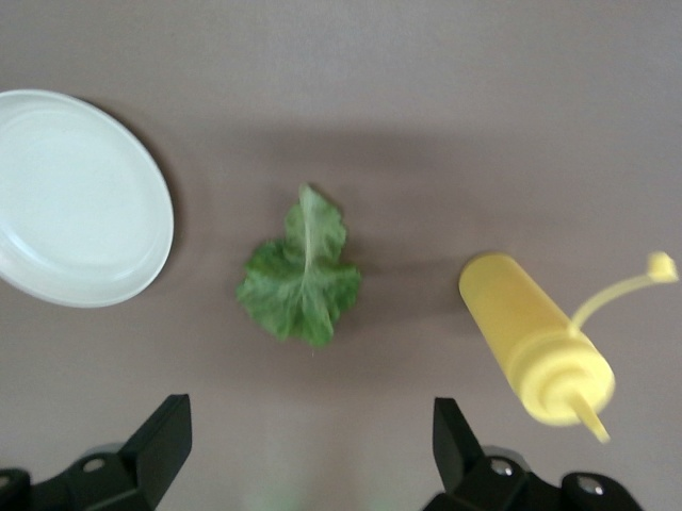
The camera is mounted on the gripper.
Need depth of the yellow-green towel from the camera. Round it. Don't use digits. no yellow-green towel in this image
